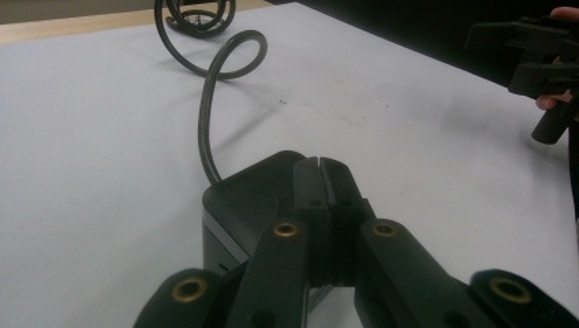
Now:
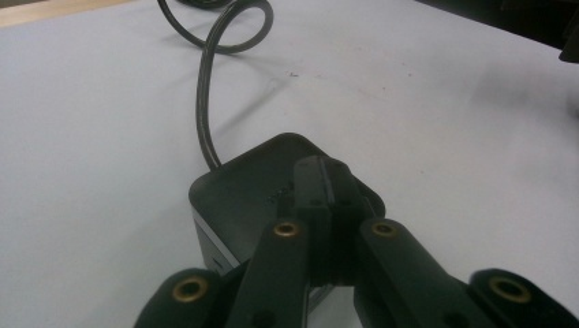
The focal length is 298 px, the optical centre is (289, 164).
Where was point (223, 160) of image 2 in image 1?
[223, 176]
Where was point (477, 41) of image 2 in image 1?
[443, 79]
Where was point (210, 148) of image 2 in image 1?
[211, 164]
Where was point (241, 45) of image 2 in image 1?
[235, 72]
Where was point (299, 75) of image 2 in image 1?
[288, 102]
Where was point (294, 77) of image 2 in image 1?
[283, 103]
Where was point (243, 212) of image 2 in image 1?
[252, 217]
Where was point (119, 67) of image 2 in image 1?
[117, 87]
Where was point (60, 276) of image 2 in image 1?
[61, 284]
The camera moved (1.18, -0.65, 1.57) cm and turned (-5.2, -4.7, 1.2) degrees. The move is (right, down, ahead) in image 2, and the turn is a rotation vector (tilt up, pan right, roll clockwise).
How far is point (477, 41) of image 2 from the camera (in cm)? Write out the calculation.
In image 1: (443, 79)
Lens distortion: small
With the camera's turn undone = (443, 79) rotated by (5.2, 4.7, -1.2) degrees = (479, 40)
Shift in x = 479 - 477 = 2 px, too small to triangulate
Estimated depth ≈ 38.5 cm
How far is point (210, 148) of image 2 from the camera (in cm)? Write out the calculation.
In image 1: (211, 164)
Lens distortion: small
With the camera's turn undone = (211, 164) rotated by (5.2, 4.7, -1.2) degrees = (236, 138)
Shift in x = 236 - 210 = 26 px
Pixels from centre = 236 - 289 = -53 px
Depth = (focal length · move right - pixels from centre · move ahead) / shift = (298 · 1.18 - (-53) · 1.57) / 26 = (351.64 - (-83.21)) / 26 = 434.85 / 26 = 16.7 cm
